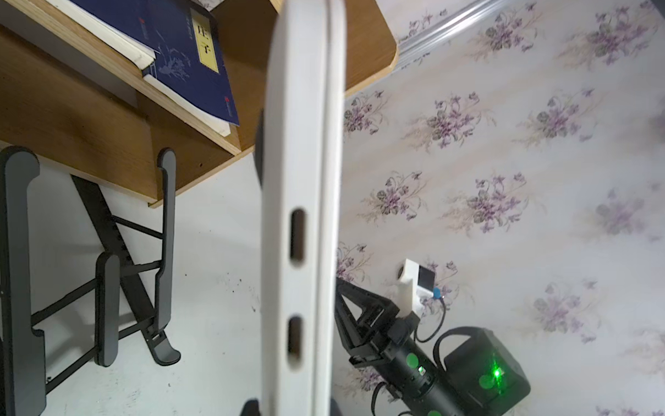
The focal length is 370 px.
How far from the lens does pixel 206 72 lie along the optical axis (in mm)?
439

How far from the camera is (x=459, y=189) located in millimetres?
901

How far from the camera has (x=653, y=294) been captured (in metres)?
0.742

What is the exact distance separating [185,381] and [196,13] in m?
0.459

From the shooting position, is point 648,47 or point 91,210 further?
point 648,47

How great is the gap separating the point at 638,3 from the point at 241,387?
107.1 centimetres

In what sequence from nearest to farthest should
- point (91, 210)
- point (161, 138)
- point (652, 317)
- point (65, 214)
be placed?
point (65, 214) → point (91, 210) → point (161, 138) → point (652, 317)

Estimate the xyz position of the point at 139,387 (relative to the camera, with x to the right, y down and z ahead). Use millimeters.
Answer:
(-224, 194, 407)

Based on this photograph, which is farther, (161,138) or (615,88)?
(615,88)

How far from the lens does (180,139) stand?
0.536 m

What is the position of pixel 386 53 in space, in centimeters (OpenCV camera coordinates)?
(6.1, -17.1, 44.5)

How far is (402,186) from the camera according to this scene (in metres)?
0.944

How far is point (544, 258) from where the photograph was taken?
817 mm

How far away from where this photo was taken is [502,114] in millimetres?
902

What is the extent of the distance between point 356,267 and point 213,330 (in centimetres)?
44.5

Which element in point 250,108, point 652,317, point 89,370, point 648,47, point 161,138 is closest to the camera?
point 89,370

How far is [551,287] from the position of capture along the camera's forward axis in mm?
800

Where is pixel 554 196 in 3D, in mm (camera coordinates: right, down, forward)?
(461, -24, 836)

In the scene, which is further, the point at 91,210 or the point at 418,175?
the point at 418,175

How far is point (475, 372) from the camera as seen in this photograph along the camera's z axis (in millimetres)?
422

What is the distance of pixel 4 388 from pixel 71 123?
0.286 m

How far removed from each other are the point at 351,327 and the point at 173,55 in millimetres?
355

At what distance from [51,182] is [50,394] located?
213 millimetres
